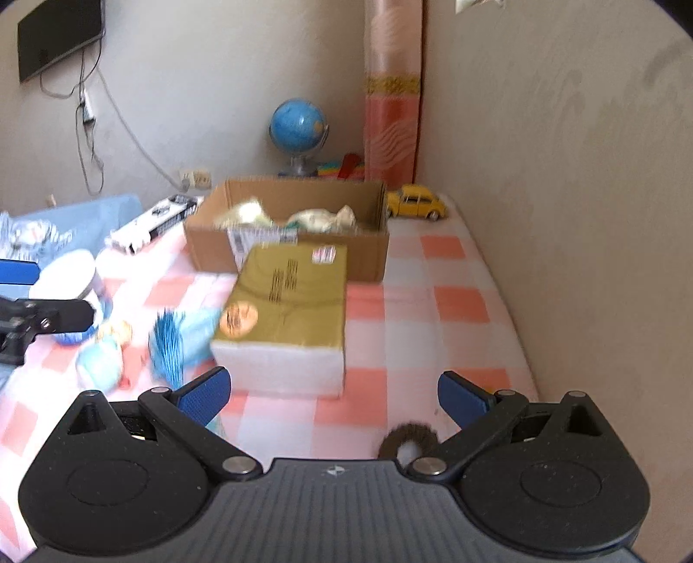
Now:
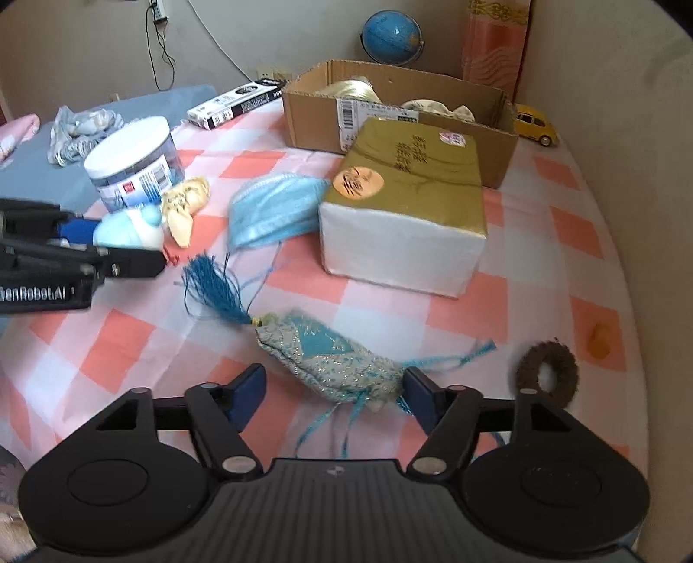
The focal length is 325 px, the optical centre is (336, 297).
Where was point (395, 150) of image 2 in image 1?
[271, 279]
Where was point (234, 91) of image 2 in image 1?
[151, 211]
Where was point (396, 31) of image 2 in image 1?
[301, 121]
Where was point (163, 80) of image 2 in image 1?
[94, 183]
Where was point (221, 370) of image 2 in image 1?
hidden
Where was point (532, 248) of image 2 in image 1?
[412, 334]
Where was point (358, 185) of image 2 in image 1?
[238, 321]
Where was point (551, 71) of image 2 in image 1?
[441, 139]
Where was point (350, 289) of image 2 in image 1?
[249, 403]
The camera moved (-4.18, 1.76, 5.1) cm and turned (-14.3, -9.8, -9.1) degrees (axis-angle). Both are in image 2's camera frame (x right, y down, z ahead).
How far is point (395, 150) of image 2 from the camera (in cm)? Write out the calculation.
Same point in image 1: (271, 279)
Lens distortion: too large to triangulate
Depth by eye ≈ 20.3 cm
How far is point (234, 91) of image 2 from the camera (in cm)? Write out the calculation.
Same point in image 1: (151, 211)
Lens distortion: too large to triangulate
Depth by eye ≈ 41.4 cm
